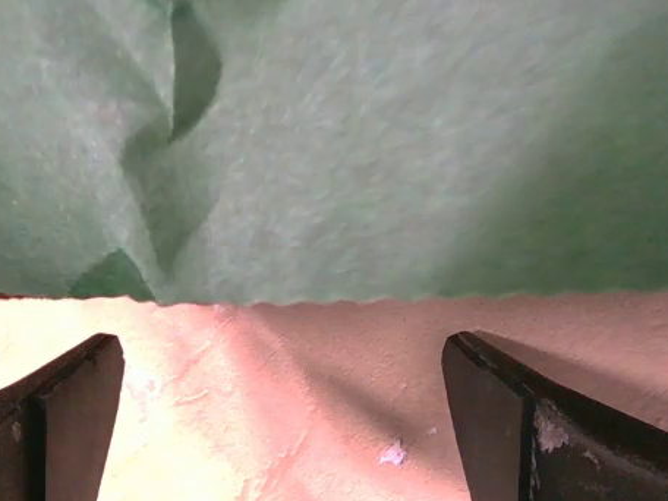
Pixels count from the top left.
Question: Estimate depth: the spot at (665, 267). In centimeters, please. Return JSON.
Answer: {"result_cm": 13}

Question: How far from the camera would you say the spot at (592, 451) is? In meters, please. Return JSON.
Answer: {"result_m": 0.08}

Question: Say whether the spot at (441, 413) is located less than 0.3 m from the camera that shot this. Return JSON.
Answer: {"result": true}

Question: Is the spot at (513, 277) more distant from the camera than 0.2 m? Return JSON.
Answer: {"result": false}

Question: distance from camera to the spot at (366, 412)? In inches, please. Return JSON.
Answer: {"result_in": 6}

